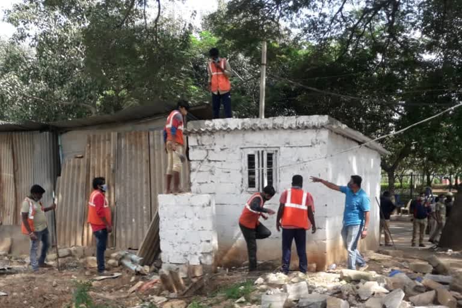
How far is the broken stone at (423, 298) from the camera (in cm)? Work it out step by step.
Opposite edges: (409, 301), (436, 294)
Actual span ≈ 32.3 cm
Apparent span = sqrt((436 - 409)^2 + (301 - 294)^2) = 28 px
Focal length ≈ 500 px
Depth = focal length * actual span / apparent span = 500 * 32.3 / 28 = 576.8 cm
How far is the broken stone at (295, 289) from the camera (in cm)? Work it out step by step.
Opposite edges: (286, 293), (308, 289)
Actual span ≈ 27.0 cm
Apparent span = sqrt((308 - 286)^2 + (293 - 289)^2) = 22 px
Depth = focal length * actual span / apparent span = 500 * 27.0 / 22 = 613.6 cm
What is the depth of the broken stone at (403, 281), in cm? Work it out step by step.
Opposite edges: (387, 281), (413, 281)
Actual span ≈ 33.4 cm
Apparent span = 413 - 387 = 26 px
Depth = focal length * actual span / apparent span = 500 * 33.4 / 26 = 642.3 cm
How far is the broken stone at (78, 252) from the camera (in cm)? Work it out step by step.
Opposite edges: (70, 250), (84, 250)
Actual span ≈ 27.6 cm
Apparent span = 84 - 70 = 14 px
Depth = focal length * actual span / apparent span = 500 * 27.6 / 14 = 985.7 cm
